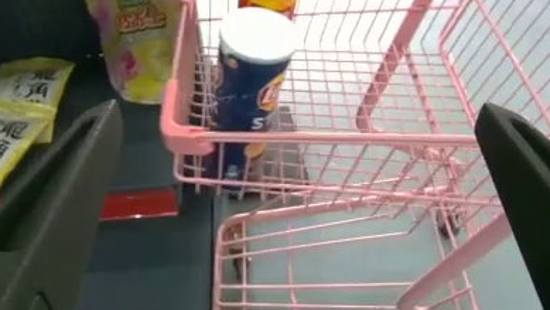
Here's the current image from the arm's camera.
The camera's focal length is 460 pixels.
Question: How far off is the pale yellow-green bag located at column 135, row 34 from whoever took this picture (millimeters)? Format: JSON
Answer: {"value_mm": 685}

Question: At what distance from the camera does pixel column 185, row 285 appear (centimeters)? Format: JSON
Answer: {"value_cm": 97.0}

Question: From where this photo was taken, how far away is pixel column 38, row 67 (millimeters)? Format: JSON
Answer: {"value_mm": 779}

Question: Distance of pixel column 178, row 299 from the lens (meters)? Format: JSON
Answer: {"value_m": 0.953}

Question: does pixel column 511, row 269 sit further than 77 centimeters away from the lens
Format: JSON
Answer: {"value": true}

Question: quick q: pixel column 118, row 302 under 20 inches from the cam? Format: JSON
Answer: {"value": false}

